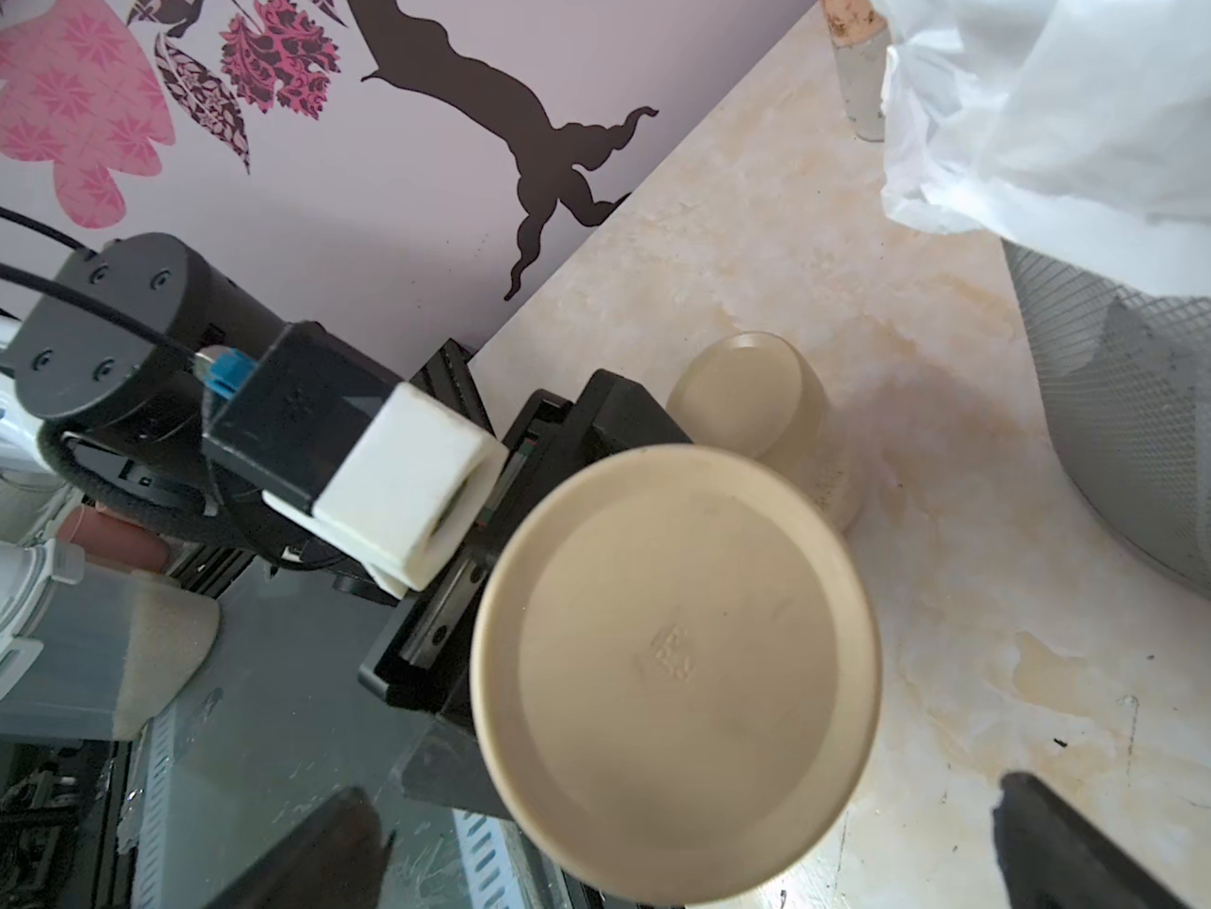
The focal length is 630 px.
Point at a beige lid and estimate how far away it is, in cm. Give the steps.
Position in the image: (675, 642)
Edges: (480, 739), (870, 609)
Apparent size = sqrt((870 - 480)**2 + (739 - 609)**2) = 411 px
Physical size ~ 8.0 cm
Distance from the camera = focal length * physical size / apparent size = 630 * 8.0 / 411 = 12.3 cm
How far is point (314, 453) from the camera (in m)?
0.12
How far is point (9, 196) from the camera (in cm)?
49.6
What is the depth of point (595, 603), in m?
0.13
